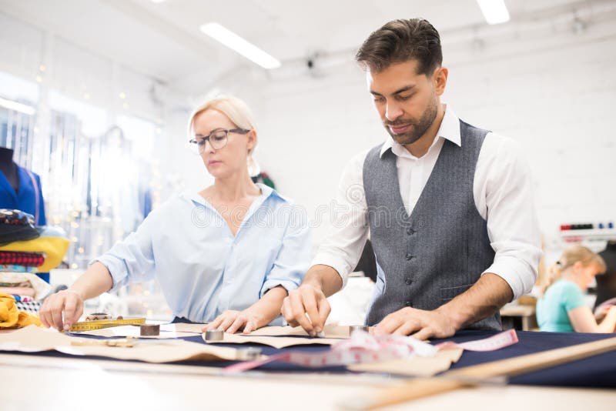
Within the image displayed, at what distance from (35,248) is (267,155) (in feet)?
15.1

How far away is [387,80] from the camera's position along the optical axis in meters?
1.44

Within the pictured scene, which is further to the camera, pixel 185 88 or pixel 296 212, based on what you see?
pixel 185 88

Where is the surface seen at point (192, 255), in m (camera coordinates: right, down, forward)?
(-0.36, 0.16, 1.67)

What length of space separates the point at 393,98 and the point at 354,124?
452 cm

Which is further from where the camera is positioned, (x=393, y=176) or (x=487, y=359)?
(x=393, y=176)

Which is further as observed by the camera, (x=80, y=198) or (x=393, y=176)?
(x=80, y=198)

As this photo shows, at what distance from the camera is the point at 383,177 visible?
62.9 inches

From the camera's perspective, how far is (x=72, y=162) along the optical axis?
5215 mm

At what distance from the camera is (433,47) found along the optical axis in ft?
4.87

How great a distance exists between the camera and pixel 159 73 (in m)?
6.20

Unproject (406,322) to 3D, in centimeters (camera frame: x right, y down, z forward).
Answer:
(19, 22, 101)

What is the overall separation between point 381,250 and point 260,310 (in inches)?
15.8

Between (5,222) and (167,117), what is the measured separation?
194 inches

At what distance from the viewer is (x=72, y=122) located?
5316 millimetres

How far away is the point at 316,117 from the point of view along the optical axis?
20.2ft

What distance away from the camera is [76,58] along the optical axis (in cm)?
538

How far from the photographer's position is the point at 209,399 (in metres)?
0.54

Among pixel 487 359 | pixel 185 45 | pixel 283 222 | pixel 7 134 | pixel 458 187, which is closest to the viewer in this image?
pixel 487 359

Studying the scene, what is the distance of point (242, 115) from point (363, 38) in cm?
415

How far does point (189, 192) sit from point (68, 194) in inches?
150

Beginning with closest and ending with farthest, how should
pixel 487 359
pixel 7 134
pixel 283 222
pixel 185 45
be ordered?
pixel 487 359, pixel 283 222, pixel 7 134, pixel 185 45

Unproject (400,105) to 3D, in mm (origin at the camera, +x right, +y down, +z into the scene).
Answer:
(249, -271, 1457)
